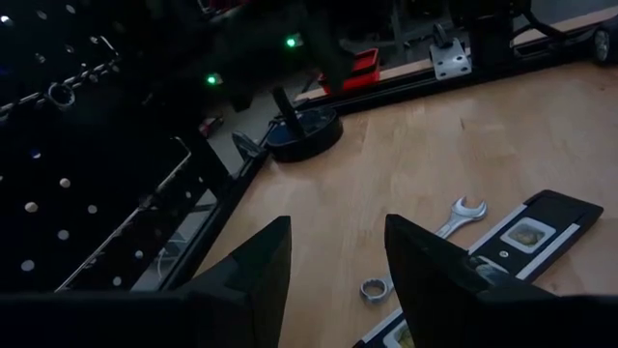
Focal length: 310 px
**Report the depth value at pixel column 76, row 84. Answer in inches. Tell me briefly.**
The estimated depth of pixel column 76, row 84 from the camera is 12 inches.

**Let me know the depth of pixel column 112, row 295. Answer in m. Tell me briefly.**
Along the camera's viewing axis, pixel column 112, row 295 is 0.04 meters out.

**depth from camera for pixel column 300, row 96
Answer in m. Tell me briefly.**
Along the camera's viewing axis, pixel column 300, row 96 is 0.71 meters out.

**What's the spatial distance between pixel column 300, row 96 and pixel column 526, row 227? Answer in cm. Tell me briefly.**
Pixel column 300, row 96 and pixel column 526, row 227 are 55 centimeters apart.

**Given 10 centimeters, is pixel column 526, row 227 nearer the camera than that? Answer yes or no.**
No.

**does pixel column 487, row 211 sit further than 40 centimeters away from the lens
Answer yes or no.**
No.

